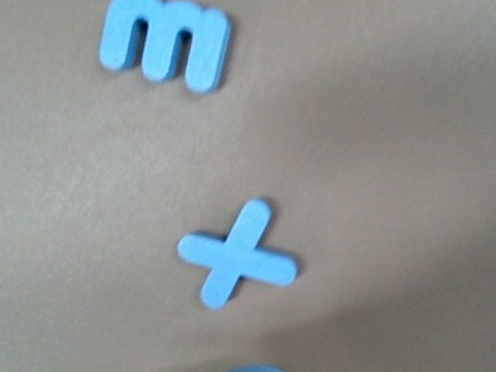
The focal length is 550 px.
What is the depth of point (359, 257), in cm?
17.8
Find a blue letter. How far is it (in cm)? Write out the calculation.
Location: (168, 18)
Endpoints: (105, 24), (225, 55)
Size in the image = sqrt((225 - 105)**2 + (55 - 24)**2) = 124 px
Actual size ~ 3.8 cm
Distance = focal length * actual size / size in the image = 550 * 3.8 / 124 = 16.9 cm
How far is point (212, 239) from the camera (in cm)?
17.3
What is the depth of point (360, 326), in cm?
18.2
